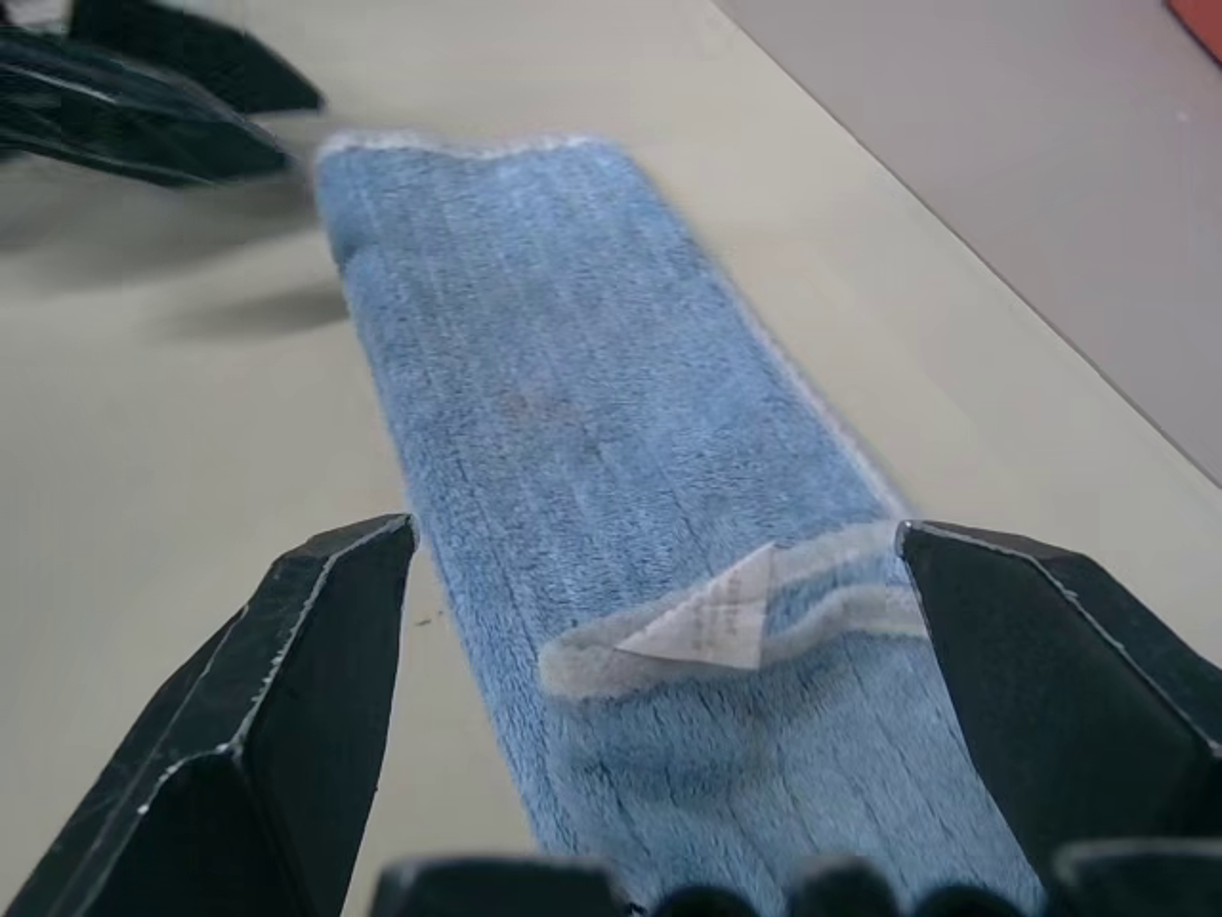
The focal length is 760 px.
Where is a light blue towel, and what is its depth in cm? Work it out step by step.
Pixel: (556, 423)
Endpoints: (449, 604), (867, 457)
Apparent span = √((867 − 449)² + (604 − 457)²) = 443 px
True span ≈ 12.2 cm
Depth = focal length × true span ÷ apparent span = 760 × 12.2 ÷ 443 = 20.9 cm
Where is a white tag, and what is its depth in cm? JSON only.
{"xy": [707, 616], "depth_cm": 18.1}
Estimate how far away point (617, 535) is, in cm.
19.2
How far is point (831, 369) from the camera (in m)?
0.23
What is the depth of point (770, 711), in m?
0.17
